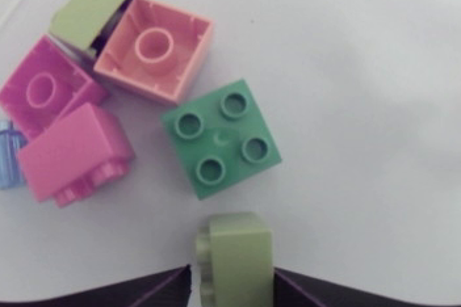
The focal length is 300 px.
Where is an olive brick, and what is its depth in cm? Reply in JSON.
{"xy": [238, 248], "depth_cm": 8.5}
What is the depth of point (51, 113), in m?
0.092
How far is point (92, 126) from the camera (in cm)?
8.2
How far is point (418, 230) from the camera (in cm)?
12.7
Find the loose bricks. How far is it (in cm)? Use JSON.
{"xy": [82, 151], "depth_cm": 8.2}
